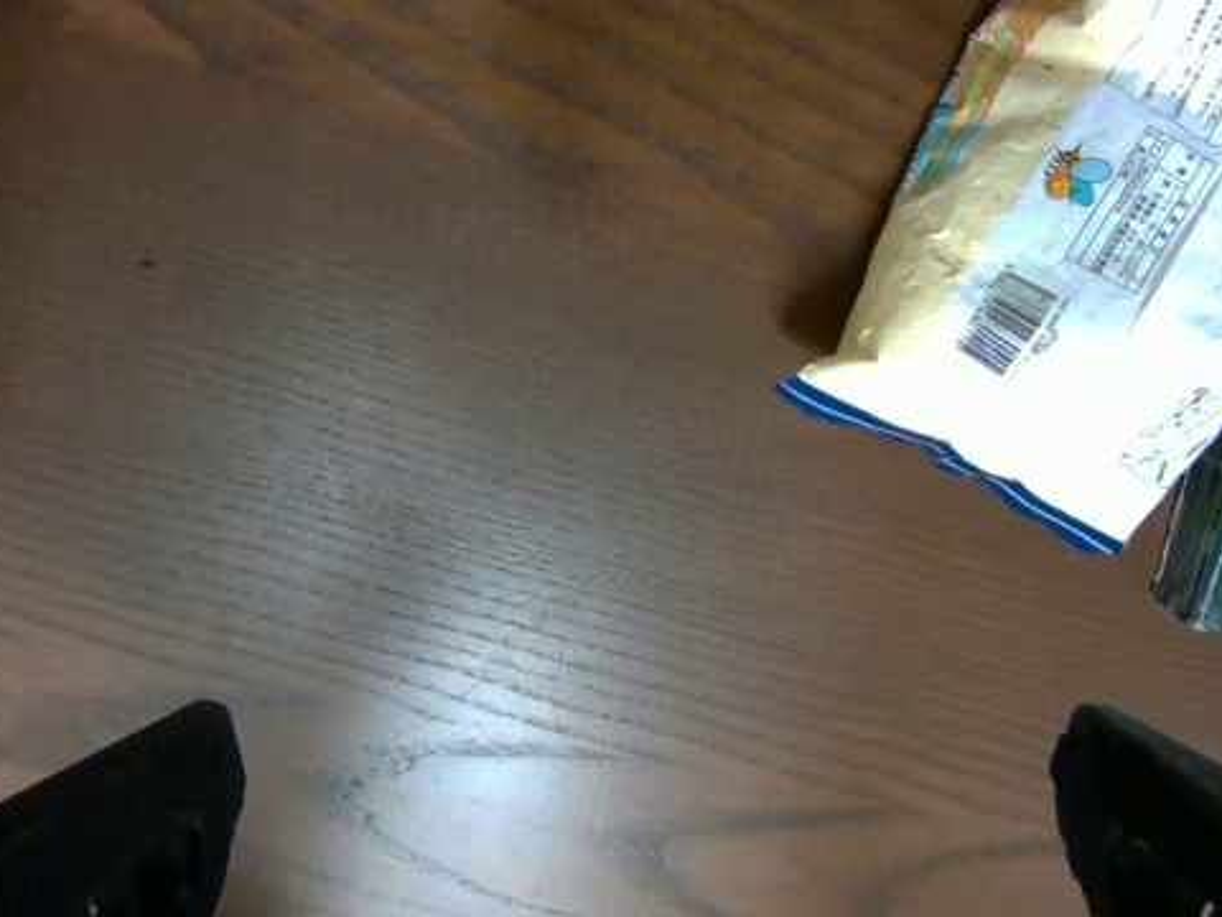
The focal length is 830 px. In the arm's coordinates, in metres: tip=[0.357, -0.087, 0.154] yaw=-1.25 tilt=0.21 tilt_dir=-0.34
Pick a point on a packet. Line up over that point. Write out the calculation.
Packet: pixel (1179, 151)
Where the gripper would land: (568, 417)
Offset right in the picture ≈ 0.152 m
Offset up in the picture ≈ 0.076 m
Picture right, in the arm's axes = (cos(yaw), sin(yaw)) = (cos(-1.25), sin(-1.25)) = (0.315, -0.949)
Picture up, in the arm's axes = (-sin(yaw), cos(yaw)) = (0.949, 0.315)
Move = offset right · picture right + offset up · picture up = 0.152 · (0.315, -0.949) + 0.076 · (0.949, 0.315) = (0.120, -0.120) m
New position = tip + move = (0.357, -0.087) + (0.120, -0.120) = (0.477, -0.207) m
Distance to move = √(0.120² + (-0.120)²) = 0.170 m
Lined up to begin with (within 0.02 m)? 0.170 ≥ 0.02, so no
